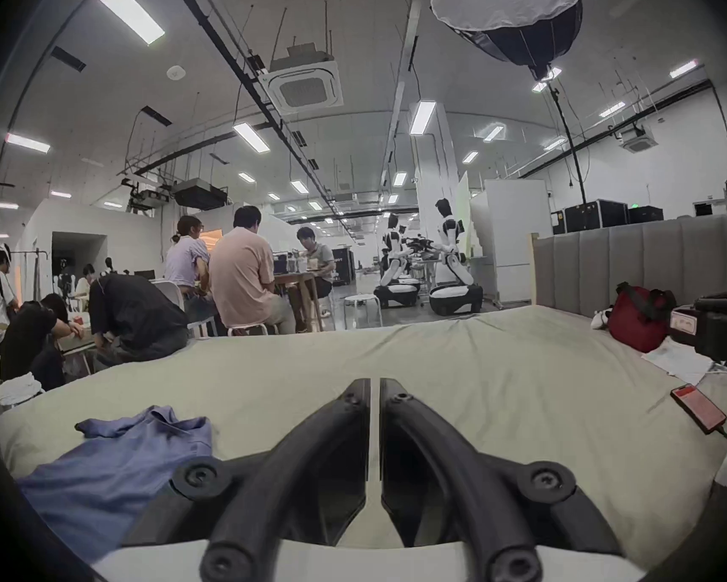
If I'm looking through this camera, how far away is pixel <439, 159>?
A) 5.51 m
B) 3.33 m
A
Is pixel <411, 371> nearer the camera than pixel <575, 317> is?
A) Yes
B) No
A
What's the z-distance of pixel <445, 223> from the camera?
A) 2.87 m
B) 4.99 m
A
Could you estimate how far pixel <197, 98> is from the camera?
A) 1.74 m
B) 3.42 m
B
